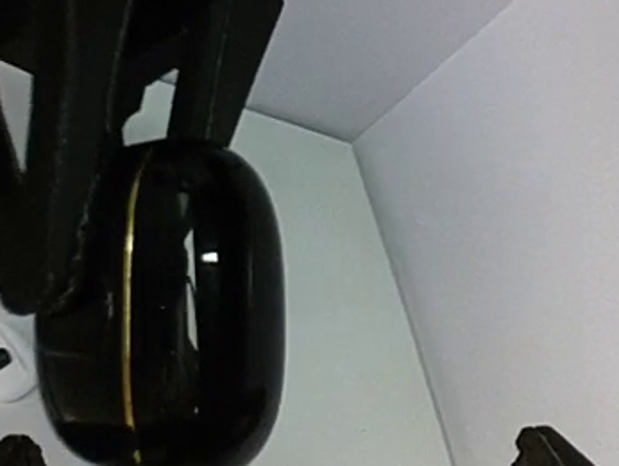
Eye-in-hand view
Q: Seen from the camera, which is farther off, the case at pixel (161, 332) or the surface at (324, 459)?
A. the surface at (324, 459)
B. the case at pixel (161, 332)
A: A
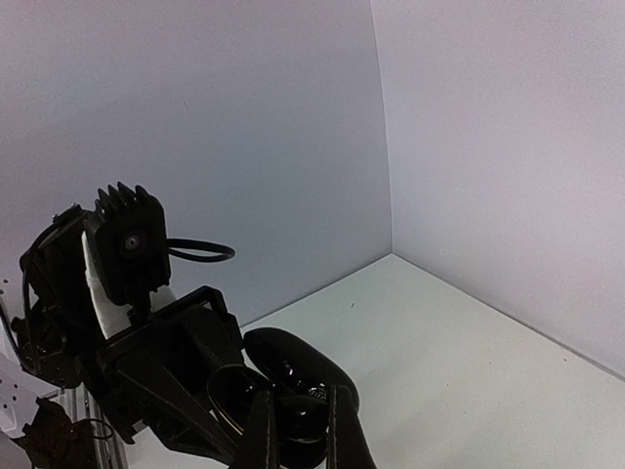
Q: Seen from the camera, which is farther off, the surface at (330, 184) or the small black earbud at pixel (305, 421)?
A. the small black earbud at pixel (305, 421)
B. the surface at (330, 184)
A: B
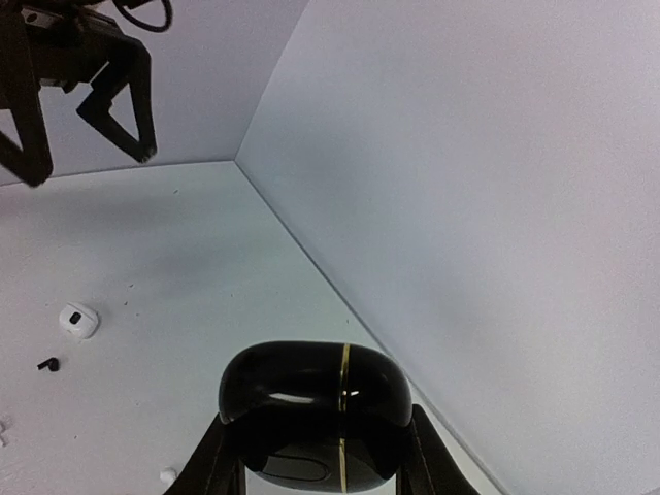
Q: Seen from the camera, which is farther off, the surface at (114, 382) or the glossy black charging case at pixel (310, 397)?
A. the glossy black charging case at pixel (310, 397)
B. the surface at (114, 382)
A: B
